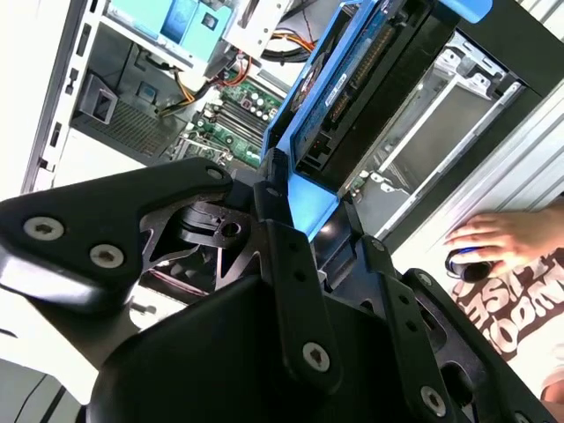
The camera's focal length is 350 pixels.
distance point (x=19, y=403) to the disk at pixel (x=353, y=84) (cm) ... 154.7
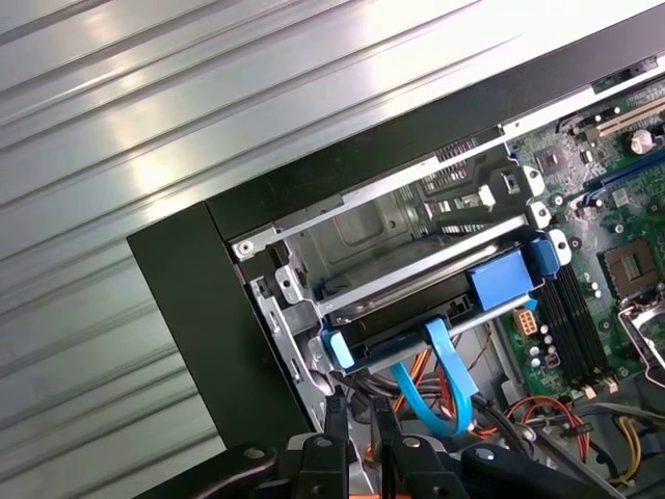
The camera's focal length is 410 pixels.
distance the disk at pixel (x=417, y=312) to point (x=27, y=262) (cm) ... 32.0
